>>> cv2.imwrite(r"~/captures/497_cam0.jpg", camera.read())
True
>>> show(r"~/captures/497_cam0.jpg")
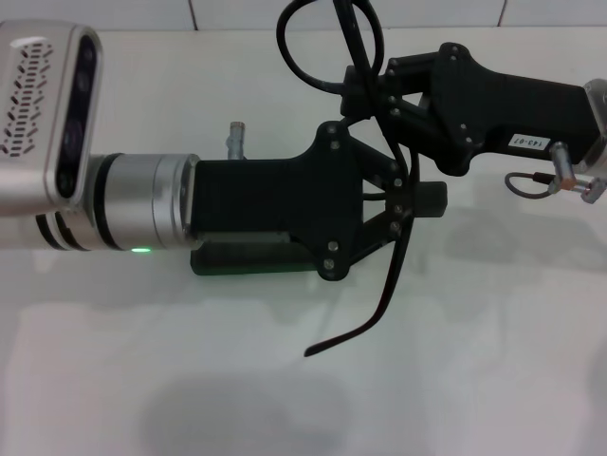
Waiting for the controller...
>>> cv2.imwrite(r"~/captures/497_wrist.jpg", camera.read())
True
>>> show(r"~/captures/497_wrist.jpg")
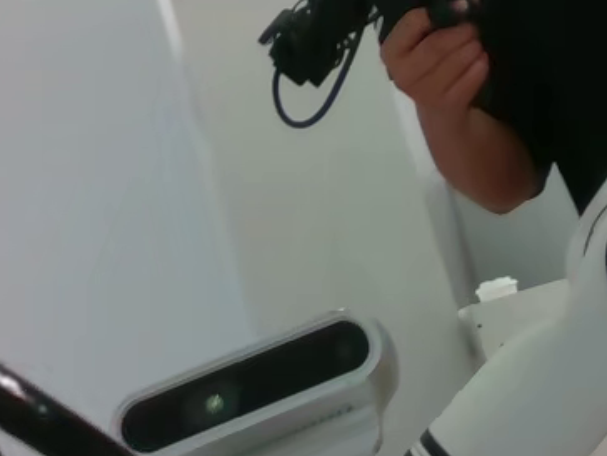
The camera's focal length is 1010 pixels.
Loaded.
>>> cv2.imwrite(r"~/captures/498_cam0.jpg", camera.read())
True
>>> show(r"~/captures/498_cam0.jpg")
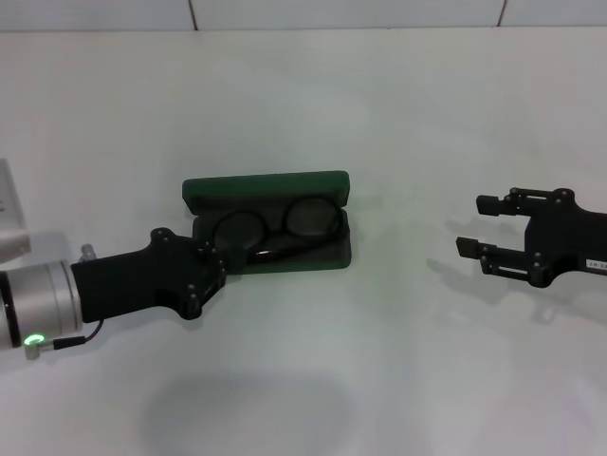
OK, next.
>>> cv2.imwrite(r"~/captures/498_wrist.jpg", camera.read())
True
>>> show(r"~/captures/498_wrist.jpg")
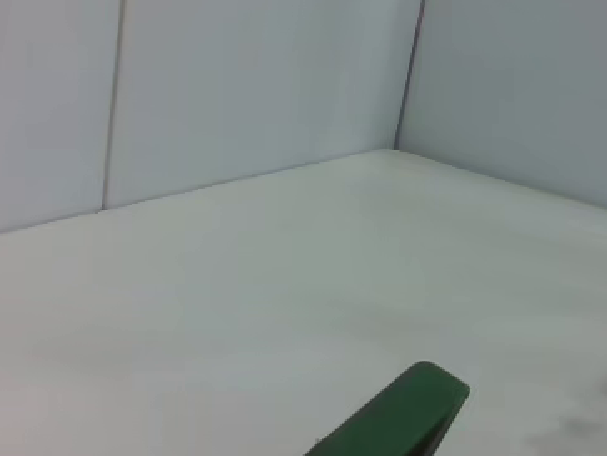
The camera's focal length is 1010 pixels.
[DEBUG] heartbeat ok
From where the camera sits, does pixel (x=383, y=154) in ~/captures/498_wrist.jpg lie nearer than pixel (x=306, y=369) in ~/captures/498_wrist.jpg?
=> No
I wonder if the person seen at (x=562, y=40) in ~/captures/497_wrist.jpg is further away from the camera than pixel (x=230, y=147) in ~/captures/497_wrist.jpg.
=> No
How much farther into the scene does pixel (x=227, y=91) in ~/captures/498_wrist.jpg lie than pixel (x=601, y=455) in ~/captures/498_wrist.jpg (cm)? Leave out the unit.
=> 24.2
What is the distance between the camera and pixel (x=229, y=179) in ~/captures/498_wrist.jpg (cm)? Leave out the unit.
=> 69.4
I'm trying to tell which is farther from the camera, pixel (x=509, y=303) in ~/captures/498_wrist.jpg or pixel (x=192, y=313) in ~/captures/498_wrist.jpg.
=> pixel (x=509, y=303) in ~/captures/498_wrist.jpg
